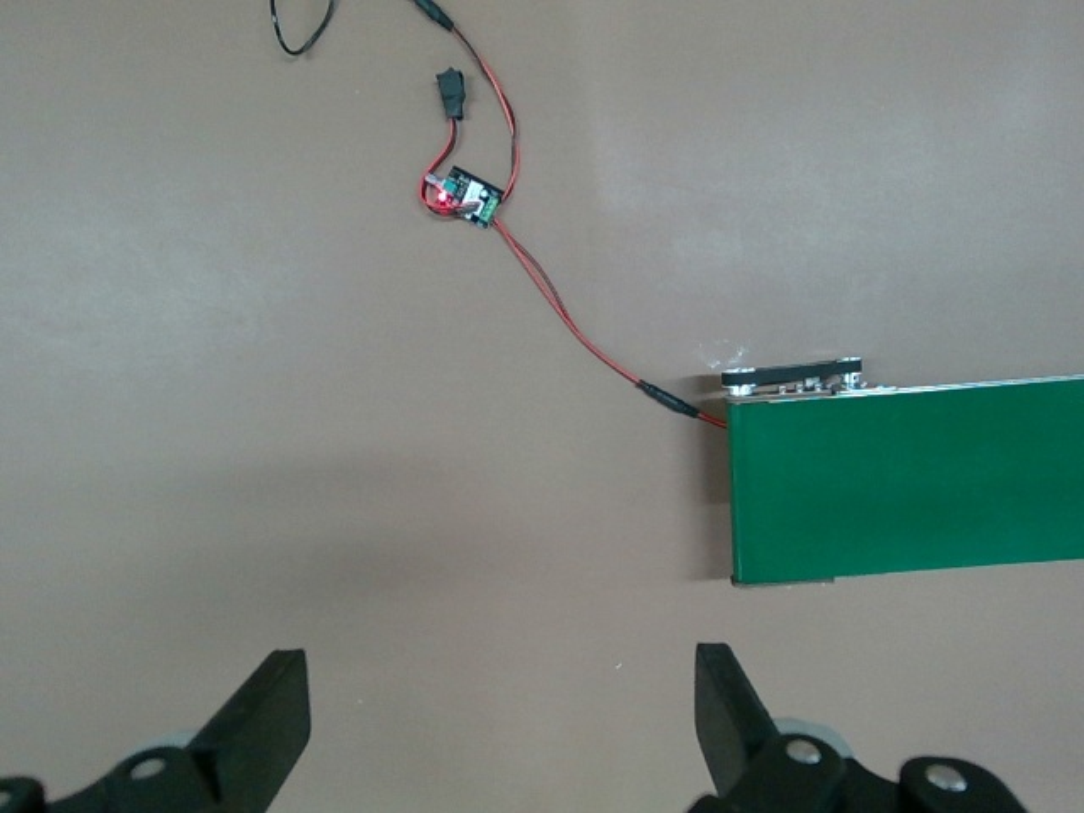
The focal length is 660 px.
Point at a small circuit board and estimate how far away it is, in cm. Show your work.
Position in the image: (471, 195)
Edge pixels: (441, 183), (495, 210)
Size in pixels = √((495 - 441)² + (210 - 183)²) = 60 px
Actual size ≈ 5.1 cm
Depth = focal length · actual size / size in pixels = 660 · 5.1 / 60 = 56.1 cm
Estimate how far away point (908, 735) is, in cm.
62.5
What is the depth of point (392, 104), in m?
0.551
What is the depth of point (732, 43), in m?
0.542
